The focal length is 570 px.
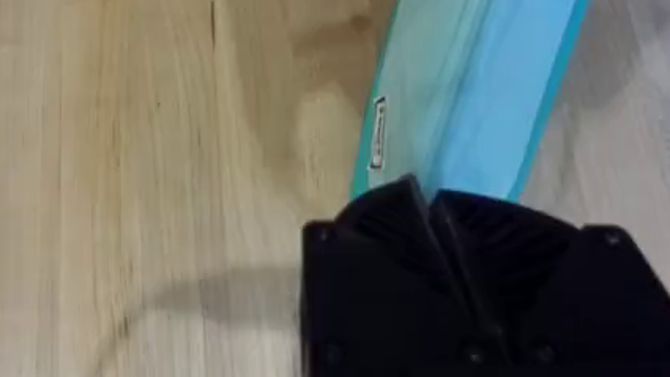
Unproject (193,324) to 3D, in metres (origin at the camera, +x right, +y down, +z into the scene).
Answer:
(-0.073, 0.069, 0.291)

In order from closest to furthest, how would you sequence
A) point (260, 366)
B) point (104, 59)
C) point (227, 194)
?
point (260, 366) < point (227, 194) < point (104, 59)

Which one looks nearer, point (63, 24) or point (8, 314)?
point (8, 314)

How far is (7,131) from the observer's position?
0.321m

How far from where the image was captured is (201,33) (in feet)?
1.078

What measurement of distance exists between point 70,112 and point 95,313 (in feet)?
0.380

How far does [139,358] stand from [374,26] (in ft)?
0.718

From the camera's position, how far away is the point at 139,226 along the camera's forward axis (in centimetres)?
30.4

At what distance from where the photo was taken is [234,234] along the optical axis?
300 millimetres

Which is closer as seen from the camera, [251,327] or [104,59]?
[251,327]

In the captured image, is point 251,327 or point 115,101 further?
point 115,101

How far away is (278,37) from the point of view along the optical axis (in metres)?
0.326

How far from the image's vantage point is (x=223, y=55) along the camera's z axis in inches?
12.78

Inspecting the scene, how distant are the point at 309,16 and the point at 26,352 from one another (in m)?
0.238

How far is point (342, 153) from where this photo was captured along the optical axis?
0.308 metres

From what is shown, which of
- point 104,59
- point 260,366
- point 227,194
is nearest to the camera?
point 260,366

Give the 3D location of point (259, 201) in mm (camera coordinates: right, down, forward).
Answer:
(-41, 7, 304)

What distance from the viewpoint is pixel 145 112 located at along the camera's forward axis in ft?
1.046

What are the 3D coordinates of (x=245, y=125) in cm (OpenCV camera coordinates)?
(-5.0, -3.5, 31.4)

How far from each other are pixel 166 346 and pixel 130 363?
2.0 centimetres

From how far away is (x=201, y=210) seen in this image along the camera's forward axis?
30.4 cm

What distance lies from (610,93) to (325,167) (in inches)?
6.03

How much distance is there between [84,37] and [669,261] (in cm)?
33.7
